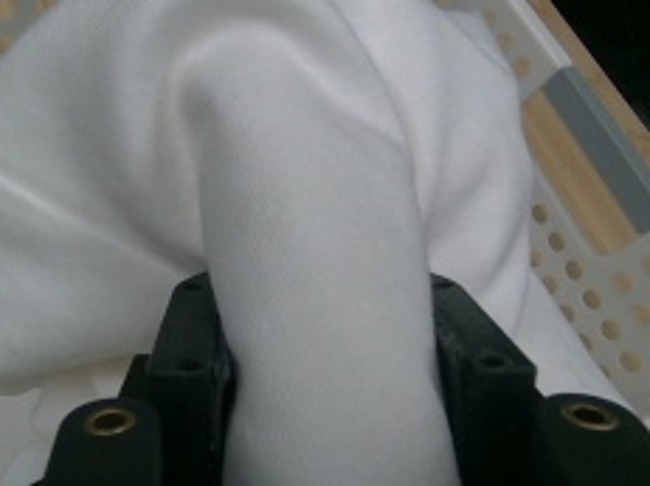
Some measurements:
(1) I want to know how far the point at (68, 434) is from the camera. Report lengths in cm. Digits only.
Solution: 6.3
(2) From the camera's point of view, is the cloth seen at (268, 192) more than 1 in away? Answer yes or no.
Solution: Yes
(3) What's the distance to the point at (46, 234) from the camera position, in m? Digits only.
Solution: 0.102
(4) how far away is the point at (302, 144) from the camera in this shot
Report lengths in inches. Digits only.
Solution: 3.3
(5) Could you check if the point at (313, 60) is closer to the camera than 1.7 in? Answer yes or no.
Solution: No
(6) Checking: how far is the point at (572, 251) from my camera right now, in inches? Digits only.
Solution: 11.3
